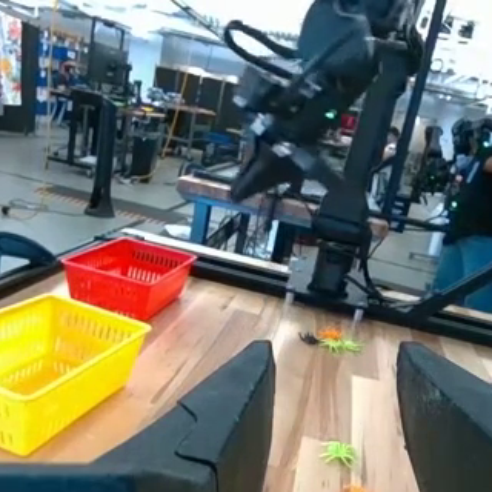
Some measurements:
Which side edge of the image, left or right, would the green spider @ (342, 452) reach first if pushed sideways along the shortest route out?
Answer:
right
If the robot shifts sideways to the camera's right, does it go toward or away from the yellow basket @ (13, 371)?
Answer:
away from
